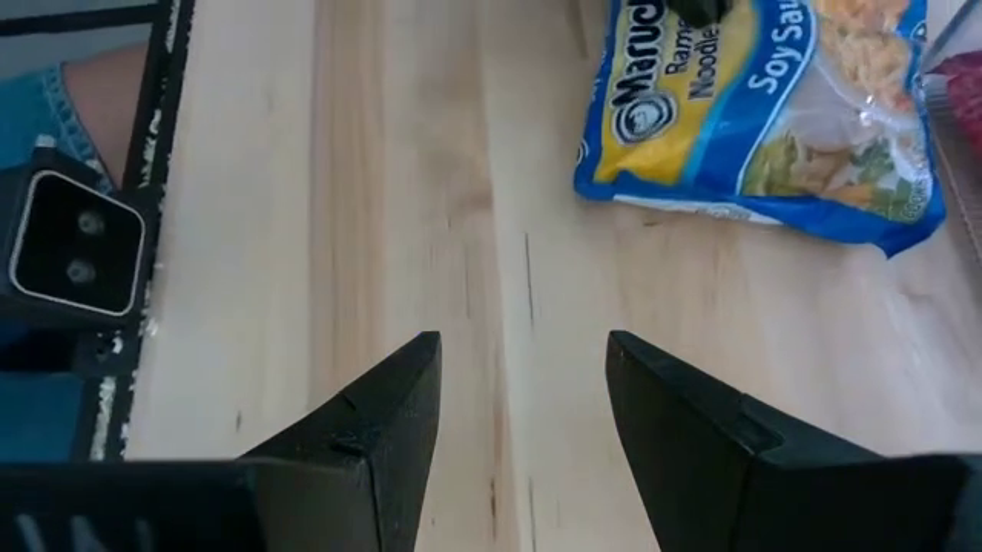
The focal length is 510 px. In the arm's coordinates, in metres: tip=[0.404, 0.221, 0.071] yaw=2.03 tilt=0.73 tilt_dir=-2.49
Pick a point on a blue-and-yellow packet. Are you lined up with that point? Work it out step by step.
Blue-and-yellow packet: pixel (758, 121)
Going straight down, the gripper lands at: (553, 396)
Error right in the image: about 0.070 m
Error up in the image: about 0.080 m
Image right, in the arm's axes = (cos(yaw), sin(yaw)) = (cos(2.03), sin(2.03)) = (-0.443, 0.896)
Image up, in the arm's axes = (-sin(yaw), cos(yaw)) = (-0.896, -0.443)
Move = error right * image right + error up * image up = 0.070 * (-0.443, 0.896) + 0.080 * (-0.896, -0.443) = (-0.103, 0.027) m
New position = tip + move = (0.404, 0.221) + (-0.103, 0.027) = (0.301, 0.248) m
Distance to move = sqrt((-0.103)^2 + 0.027^2) = 0.106 m
Lined up (within 0.02 m)? 0.106 >= 0.02, so no
